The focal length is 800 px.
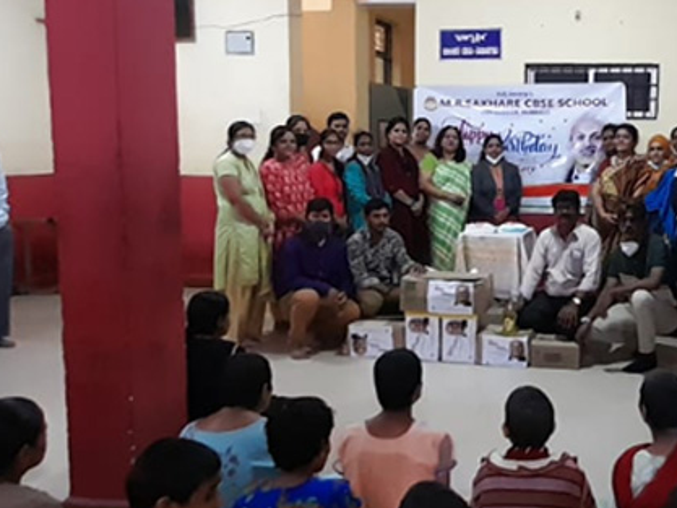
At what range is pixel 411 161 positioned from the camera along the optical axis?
231 inches

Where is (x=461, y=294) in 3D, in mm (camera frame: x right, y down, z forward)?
(695, 226, 4546)

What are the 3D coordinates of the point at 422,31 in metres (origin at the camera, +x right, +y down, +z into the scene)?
(0.77, -2.02, 7.18)

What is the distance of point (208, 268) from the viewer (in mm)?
6859

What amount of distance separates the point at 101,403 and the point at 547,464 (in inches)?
55.4

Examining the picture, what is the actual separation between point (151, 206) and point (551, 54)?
5242 mm

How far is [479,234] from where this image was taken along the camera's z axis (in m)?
5.49

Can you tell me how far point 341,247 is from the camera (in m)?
4.93

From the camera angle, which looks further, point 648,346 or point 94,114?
point 648,346

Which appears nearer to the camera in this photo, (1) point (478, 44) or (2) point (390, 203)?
(2) point (390, 203)

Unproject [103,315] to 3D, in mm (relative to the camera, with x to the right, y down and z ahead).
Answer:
(-737, 192, 2526)

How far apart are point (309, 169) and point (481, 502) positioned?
363 centimetres

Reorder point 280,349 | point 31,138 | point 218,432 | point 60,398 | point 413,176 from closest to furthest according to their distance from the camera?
point 218,432 → point 60,398 → point 280,349 → point 413,176 → point 31,138

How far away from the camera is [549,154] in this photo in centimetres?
653

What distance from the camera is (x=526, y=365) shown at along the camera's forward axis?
178 inches

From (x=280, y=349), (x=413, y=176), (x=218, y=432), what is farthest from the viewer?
(x=413, y=176)

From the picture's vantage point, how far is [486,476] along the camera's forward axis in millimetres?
1921

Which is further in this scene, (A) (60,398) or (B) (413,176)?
(B) (413,176)

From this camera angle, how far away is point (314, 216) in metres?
4.90

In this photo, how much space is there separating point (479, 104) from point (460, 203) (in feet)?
3.87

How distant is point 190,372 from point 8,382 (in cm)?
177

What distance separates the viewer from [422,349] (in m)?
4.65

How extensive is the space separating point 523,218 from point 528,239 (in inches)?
36.3
